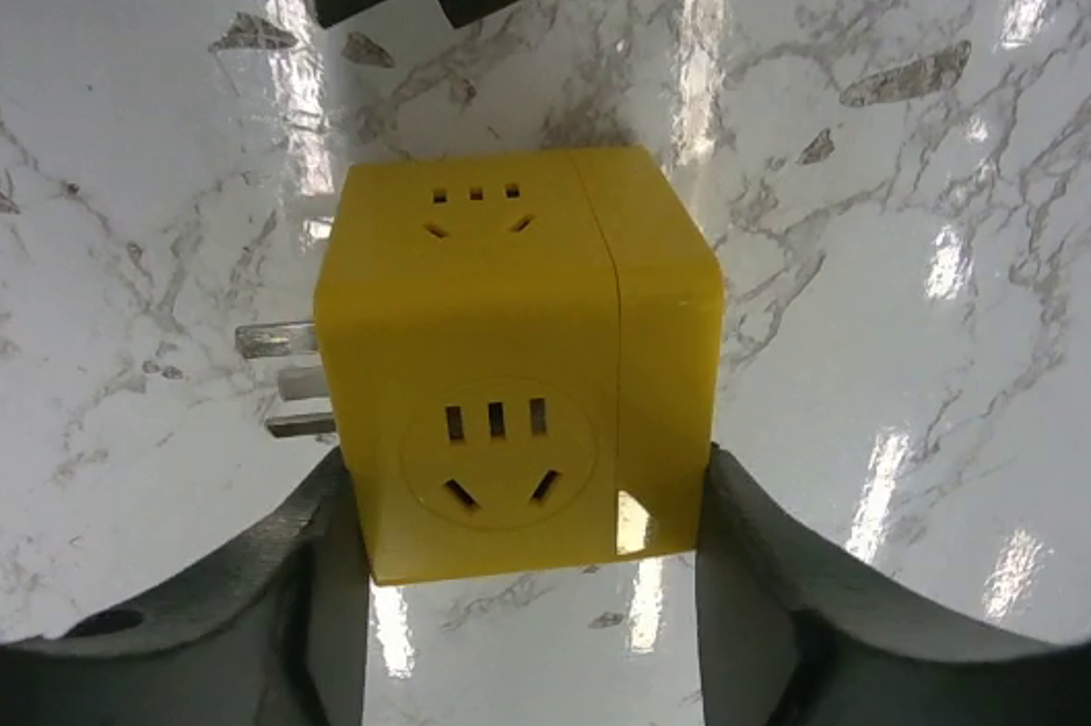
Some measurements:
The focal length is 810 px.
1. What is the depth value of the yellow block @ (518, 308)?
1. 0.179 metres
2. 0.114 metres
2
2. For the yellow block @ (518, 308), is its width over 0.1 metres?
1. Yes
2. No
2
